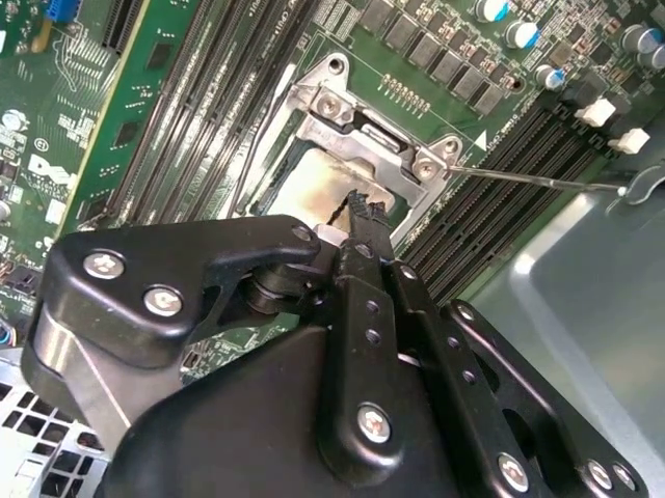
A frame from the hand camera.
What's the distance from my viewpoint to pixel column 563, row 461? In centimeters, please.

8.3 cm

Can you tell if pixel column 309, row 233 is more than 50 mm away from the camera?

yes

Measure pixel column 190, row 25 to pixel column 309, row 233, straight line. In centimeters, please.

8.5 cm

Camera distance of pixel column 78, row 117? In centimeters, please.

15.6 cm

